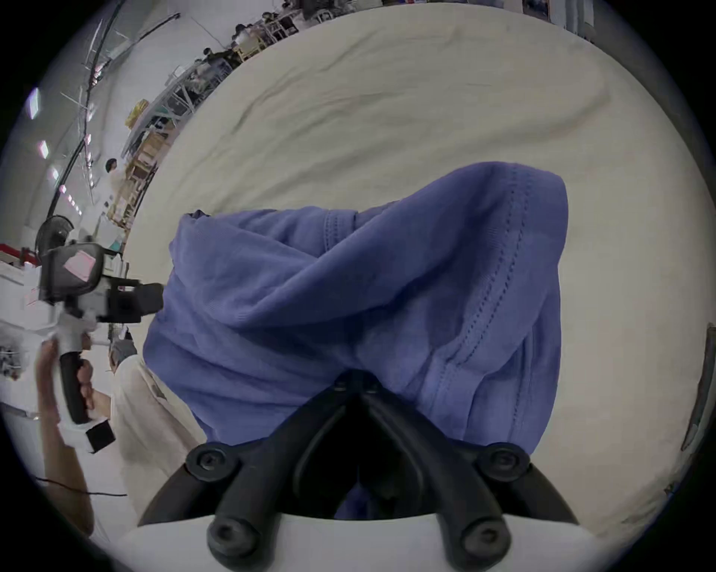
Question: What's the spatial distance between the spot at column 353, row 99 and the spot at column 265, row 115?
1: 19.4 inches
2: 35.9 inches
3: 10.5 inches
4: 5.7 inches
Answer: 4

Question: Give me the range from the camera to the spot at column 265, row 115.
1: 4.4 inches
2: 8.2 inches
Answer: 2

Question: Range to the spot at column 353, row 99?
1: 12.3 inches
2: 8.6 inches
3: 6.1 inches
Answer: 3

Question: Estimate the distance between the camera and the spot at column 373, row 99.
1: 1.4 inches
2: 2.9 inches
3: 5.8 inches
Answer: 3

